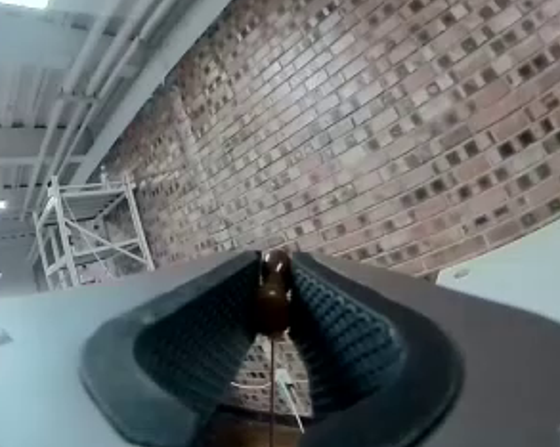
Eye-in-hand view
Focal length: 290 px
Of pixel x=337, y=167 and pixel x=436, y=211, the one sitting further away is pixel x=337, y=167.
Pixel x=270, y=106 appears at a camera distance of 4.2 feet.
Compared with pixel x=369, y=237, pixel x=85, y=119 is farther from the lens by 3.2 feet.
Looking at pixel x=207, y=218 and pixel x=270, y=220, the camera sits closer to pixel x=270, y=220.
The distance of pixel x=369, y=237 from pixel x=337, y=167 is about 1.0 feet.
